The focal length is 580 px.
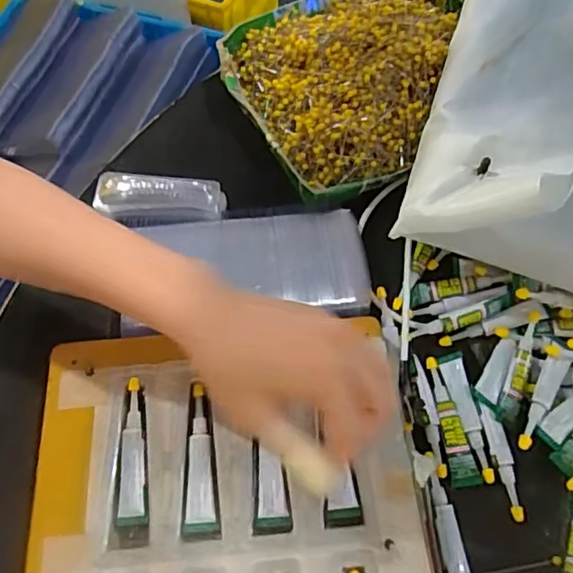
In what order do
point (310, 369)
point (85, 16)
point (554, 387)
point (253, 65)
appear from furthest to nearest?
point (85, 16), point (253, 65), point (554, 387), point (310, 369)

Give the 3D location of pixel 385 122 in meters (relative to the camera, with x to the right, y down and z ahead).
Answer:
(0.084, -0.142, 0.488)

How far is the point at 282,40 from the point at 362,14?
3.07 inches

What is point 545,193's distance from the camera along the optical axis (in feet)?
1.17

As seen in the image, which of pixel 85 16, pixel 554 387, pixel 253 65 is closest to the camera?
pixel 554 387

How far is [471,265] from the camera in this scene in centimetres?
45.5

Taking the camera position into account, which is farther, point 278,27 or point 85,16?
point 85,16

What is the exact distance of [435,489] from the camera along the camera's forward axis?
0.39 m

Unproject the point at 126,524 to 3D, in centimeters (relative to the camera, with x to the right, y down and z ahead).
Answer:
(-9.4, 13.6, 35.7)

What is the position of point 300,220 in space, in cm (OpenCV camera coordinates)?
(1.0, -5.3, 45.6)

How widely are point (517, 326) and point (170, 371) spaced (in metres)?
0.25

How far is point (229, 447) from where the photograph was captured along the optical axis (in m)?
0.37

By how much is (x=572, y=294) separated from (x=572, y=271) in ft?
0.06

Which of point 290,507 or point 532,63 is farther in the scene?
point 532,63

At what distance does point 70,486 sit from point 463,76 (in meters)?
0.41

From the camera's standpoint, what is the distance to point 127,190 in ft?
1.53

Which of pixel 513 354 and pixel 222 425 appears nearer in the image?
pixel 222 425

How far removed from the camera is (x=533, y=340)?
1.420 ft

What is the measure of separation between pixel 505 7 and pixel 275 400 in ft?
1.30

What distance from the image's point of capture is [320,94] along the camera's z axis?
489mm

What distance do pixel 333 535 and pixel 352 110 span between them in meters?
0.32

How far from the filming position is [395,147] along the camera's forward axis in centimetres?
49.0

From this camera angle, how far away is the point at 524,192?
359 mm
